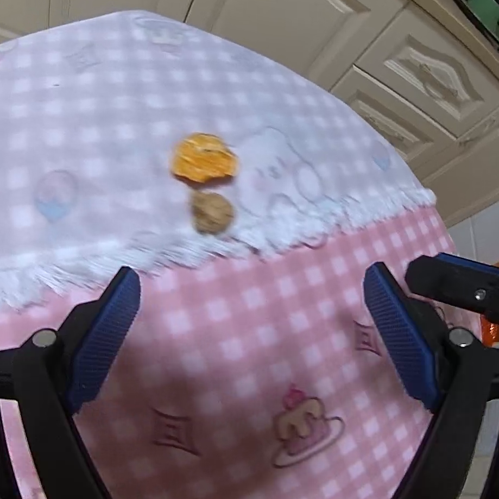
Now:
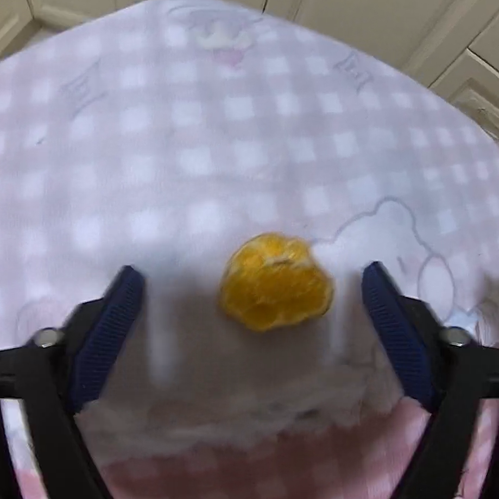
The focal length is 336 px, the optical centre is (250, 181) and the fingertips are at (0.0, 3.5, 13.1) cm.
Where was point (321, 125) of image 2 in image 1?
[227, 88]
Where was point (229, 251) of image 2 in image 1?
[174, 146]
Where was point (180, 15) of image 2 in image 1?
[141, 22]
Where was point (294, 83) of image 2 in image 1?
[210, 65]
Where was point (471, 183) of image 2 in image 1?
[330, 128]
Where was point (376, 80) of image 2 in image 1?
[262, 67]
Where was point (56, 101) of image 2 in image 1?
[63, 64]
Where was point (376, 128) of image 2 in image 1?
[261, 92]
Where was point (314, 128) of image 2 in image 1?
[222, 89]
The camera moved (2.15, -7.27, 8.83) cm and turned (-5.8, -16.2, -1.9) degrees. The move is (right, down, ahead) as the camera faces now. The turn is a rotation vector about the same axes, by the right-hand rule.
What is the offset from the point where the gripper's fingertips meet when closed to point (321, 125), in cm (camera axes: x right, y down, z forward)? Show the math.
Same point in image 1: (227, 88)
Lens distortion: small
With the camera's turn undone = (227, 88) rotated by (5.8, 16.2, 1.9) degrees = (328, 48)
Parallax in y = 48 - 125 = -77 px
Pixels from centre = 48 - 181 = -133 px
Depth = (focal length × move down - pixels from centre × move ahead) / parallax = (336 × (-7.27) - (-133) × 8.83) / (-77) = (-2442.72 - (-1174.39)) / (-77) = -1268.33 / (-77) = 16.5 cm
Right of the camera = (x - centre x) × depth / focal length = (321 - 250) × 16.5 / 336 = 3.5 cm
Down from the camera = (y - centre y) × depth / focal length = (125 - 181) × 16.5 / 336 = -2.8 cm
Offset = (right, down, depth) - fingertips = (3.5, -2.8, 16.5) - (0.0, 3.5, 13.1) = (3.5, -6.3, 3.4) cm
Is that point where the fingertips would close? no
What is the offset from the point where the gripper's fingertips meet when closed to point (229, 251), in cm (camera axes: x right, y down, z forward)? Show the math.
Same point in image 1: (174, 146)
Lens distortion: small
With the camera's turn undone = (174, 146) rotated by (5.8, 16.2, 1.9) degrees = (272, 111)
Parallax in y = 111 - 251 = -140 px
Pixels from centre = 111 - 181 = -70 px
Depth = (focal length × move down - pixels from centre × move ahead) / parallax = (336 × (-7.27) - (-70) × 8.83) / (-140) = (-2442.72 - (-618.1)) / (-140) = -1824.62 / (-140) = 13.0 cm
Right of the camera = (x - centre x) × depth / focal length = (229 - 250) × 13.0 / 336 = -0.8 cm
Down from the camera = (y - centre y) × depth / focal length = (251 - 181) × 13.0 / 336 = 2.7 cm
Offset = (right, down, depth) - fingertips = (-0.8, 2.7, 13.0) - (0.0, 3.5, 13.1) = (-0.8, -0.8, -0.1) cm
Is that point where the fingertips would close? yes
